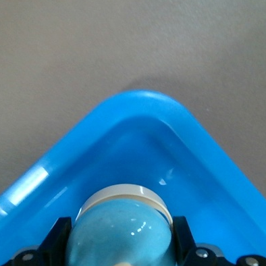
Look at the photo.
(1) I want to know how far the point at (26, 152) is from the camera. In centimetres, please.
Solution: 17.6 centimetres
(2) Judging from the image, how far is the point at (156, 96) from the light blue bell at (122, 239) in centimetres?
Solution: 7.4 centimetres
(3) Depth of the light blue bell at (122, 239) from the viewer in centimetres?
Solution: 12.1 centimetres
